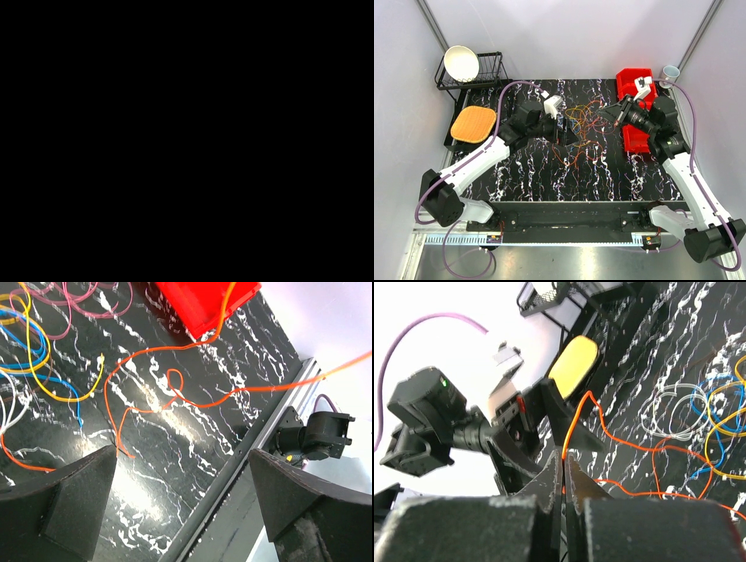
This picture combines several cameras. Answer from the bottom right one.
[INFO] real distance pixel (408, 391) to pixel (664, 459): 0.430 metres
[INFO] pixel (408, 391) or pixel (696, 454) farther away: pixel (696, 454)
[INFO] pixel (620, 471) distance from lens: 0.524 metres
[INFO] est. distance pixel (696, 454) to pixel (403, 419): 0.451 metres
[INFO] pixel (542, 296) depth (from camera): 0.695 metres
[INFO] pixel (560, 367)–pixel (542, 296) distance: 0.218 metres
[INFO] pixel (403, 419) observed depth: 0.284 metres
